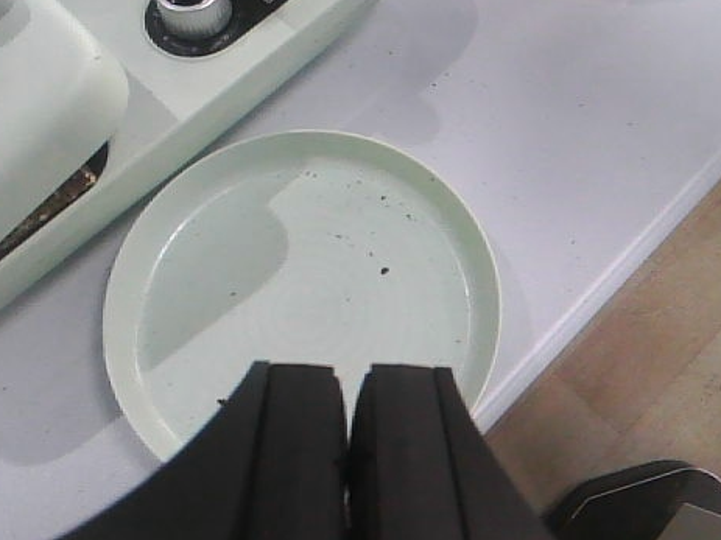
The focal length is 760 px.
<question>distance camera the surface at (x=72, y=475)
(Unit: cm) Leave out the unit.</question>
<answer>34.7</answer>
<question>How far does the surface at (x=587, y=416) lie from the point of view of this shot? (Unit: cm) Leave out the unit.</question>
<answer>116.8</answer>
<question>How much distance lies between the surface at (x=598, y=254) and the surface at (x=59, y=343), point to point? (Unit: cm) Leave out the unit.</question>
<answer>26.6</answer>
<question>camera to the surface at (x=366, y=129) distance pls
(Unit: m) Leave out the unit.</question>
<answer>0.412</answer>
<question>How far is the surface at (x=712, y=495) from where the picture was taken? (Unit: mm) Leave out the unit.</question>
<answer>937</answer>
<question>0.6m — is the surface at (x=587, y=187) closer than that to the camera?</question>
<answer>yes</answer>
